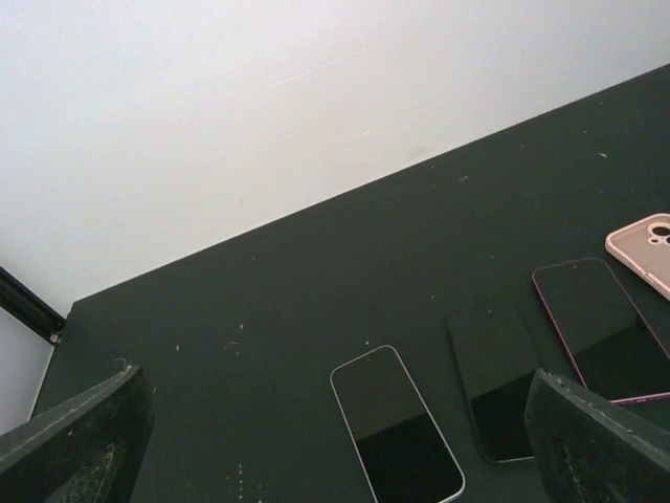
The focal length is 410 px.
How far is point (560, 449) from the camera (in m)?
0.08
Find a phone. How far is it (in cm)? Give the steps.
Pixel: (408, 461)
Edges: (357, 451), (432, 415)
Span in the image = √((432 - 357)² + (451 - 415)²) = 83 px
True span ≈ 7.1 cm
Distance from the camera = focal length · true span / span in the image = 410 · 7.1 / 83 = 35.1 cm
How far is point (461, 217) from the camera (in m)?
0.52
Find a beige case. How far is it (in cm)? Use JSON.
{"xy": [643, 250], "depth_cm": 41.1}
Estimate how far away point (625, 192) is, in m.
0.48
